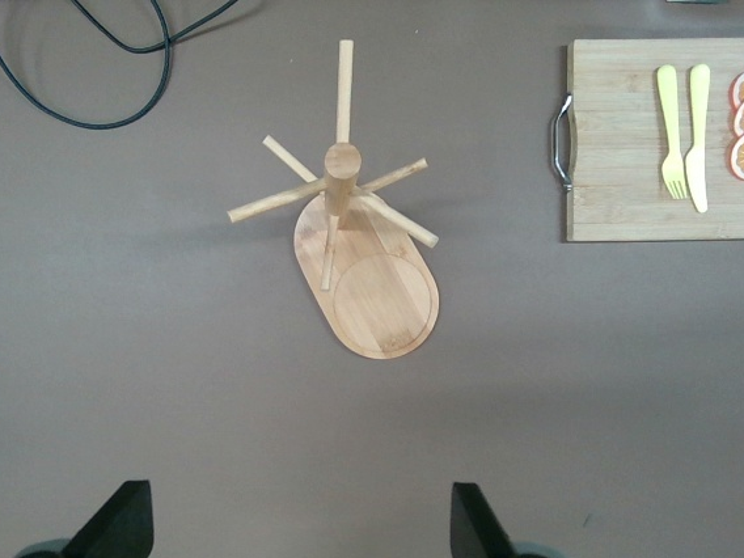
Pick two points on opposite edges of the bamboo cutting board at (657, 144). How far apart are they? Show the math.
Actual size ≈ 23.8 cm
Opposite edges: (657, 39), (657, 240)
Size in pixels = 240 − 39 = 201 px
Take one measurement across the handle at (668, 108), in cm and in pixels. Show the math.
Actual size ≈ 9.8 cm
Opposite edges: (666, 66), (671, 149)
Size in pixels = √((671 − 666)² + (149 − 66)²) = 83 px
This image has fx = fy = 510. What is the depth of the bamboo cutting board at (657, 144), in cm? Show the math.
Depth = focal length × actual size / size in pixels = 510 × 23.8 / 201 = 60.4 cm
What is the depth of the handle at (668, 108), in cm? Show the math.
Depth = focal length × actual size / size in pixels = 510 × 9.8 / 83 = 60.2 cm
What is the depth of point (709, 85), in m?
0.604
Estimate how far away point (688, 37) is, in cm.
61.5
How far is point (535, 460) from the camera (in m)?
0.645
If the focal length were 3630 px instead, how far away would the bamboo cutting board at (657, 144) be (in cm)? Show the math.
Depth = focal length × actual size / size in pixels = 3630 × 23.8 / 201 = 429.8 cm
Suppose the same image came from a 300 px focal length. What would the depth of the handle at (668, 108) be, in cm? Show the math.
Depth = focal length × actual size / size in pixels = 300 × 9.8 / 83 = 35.4 cm
